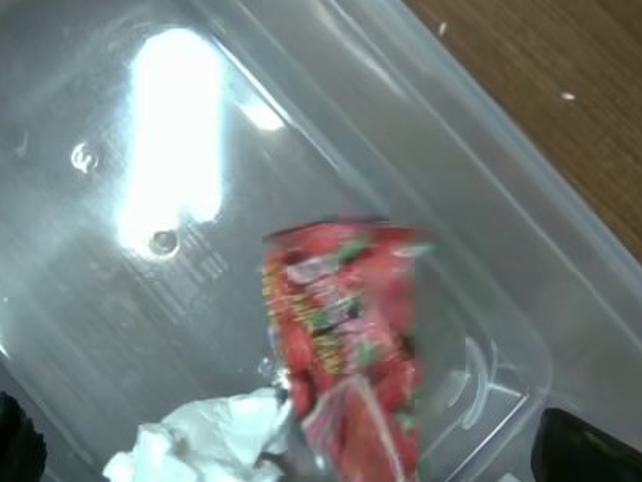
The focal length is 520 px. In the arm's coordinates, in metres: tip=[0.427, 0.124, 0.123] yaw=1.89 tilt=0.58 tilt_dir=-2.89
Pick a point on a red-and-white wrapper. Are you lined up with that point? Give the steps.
Red-and-white wrapper: at (344, 366)
Spot straight below the gripper: (274, 377)
Gap right in the picture ≈ 0.025 m
Gap up in the picture ≈ 0.004 m
Picture right, in the arm's axes = (cos(yaw), sin(yaw)) = (cos(1.89), sin(1.89)) = (-0.314, 0.949)
Picture up, in the arm's axes = (-sin(yaw), cos(yaw)) = (-0.949, -0.314)
Move = gap right × picture right + gap up × picture up = 0.025 × (-0.314, 0.949) + 0.004 × (-0.949, -0.314) = (-0.012, 0.022) m
New position = tip + move = (0.427, 0.124) + (-0.012, 0.022) = (0.415, 0.146) m
Distance to move = √((-0.012)² + 0.022²) = 0.025 m
Lined up (within 0.02 m)? 0.025 ≥ 0.02, so no
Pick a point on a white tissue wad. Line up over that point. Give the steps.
White tissue wad: at (201, 468)
Spot straight below the gripper: (274, 377)
Gap right in the picture ≈ -0.025 m
Gap up in the picture ≈ -0.030 m
Picture right, in the arm's axes = (cos(yaw), sin(yaw)) = (cos(1.89), sin(1.89)) = (-0.314, 0.949)
Picture up, in the arm's axes = (-sin(yaw), cos(yaw)) = (-0.949, -0.314)
Move = gap right × picture right + gap up × picture up = -0.025 × (-0.314, 0.949) + (-0.030) × (-0.949, -0.314) = (0.036, -0.014) m
New position = tip + move = (0.427, 0.124) + (0.036, -0.014) = (0.463, 0.110) m
Distance to move = √(0.036² + (-0.014)²) = 0.039 m
Lined up before the move (within 0.02 m)? 0.039 ≥ 0.02, so no
